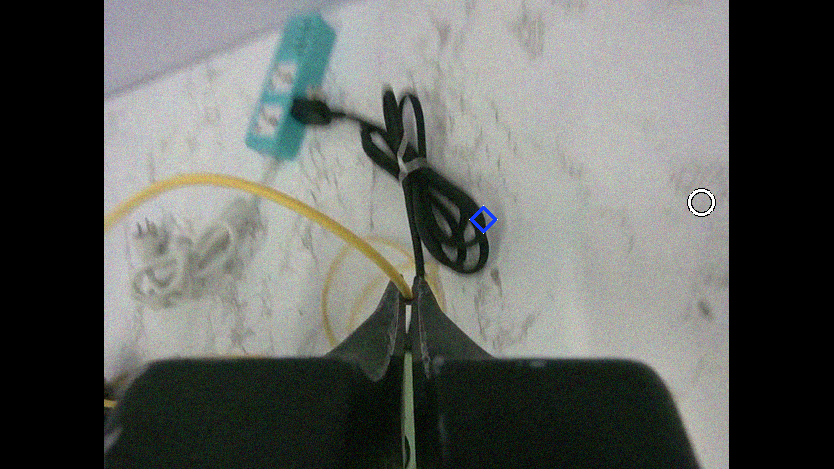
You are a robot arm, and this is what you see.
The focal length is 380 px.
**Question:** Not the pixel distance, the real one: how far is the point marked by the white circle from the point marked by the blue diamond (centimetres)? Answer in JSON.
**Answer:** {"estimate_cm": 13.8}

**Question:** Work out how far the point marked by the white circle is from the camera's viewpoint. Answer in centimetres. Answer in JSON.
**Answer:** {"estimate_cm": 24.1}

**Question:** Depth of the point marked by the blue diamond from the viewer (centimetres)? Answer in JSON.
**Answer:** {"estimate_cm": 27.7}

